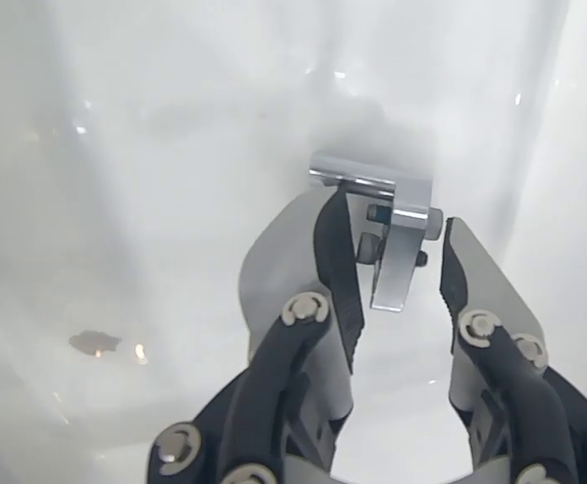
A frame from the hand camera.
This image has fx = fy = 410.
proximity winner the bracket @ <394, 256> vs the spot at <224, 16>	The spot at <224, 16>
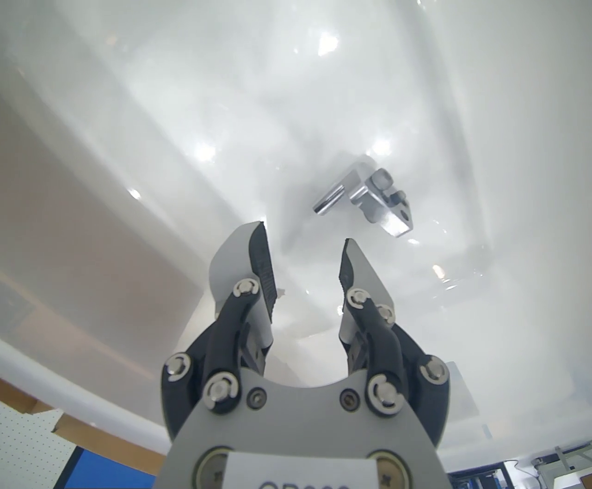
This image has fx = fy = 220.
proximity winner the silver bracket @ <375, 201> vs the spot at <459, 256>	The silver bracket @ <375, 201>
